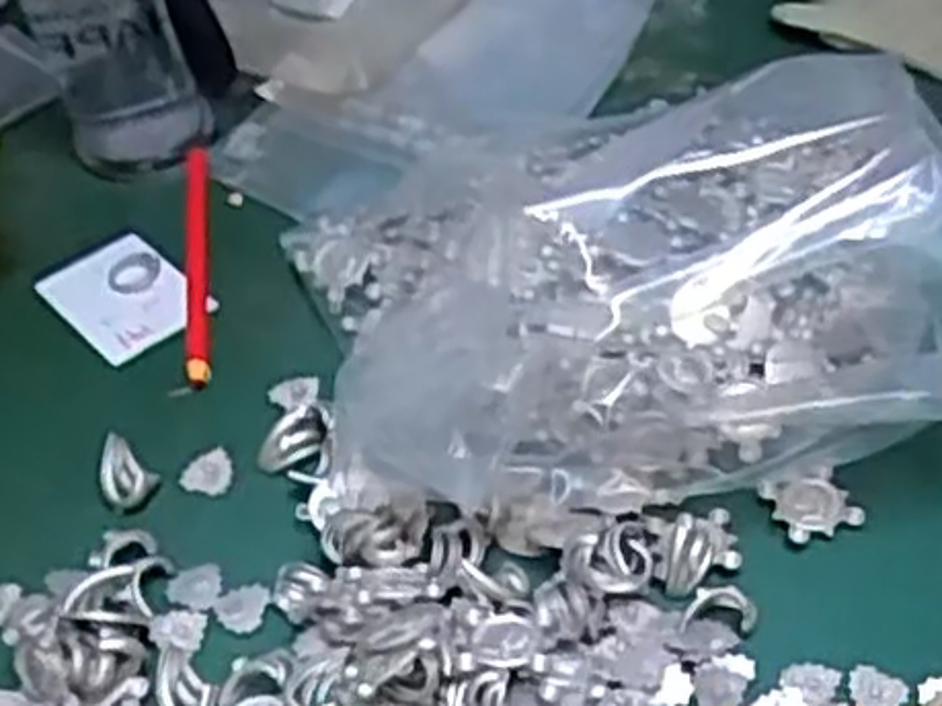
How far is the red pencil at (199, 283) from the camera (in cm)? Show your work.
Opposite edges: (198, 146), (198, 390)
Physical span across the view ≈ 11.2 cm
Span in the image = 390 - 146 = 244 px
Focal length ≈ 1340 px
Depth = focal length * physical span / span in the image = 1340 * 11.2 / 244 = 61.5 cm
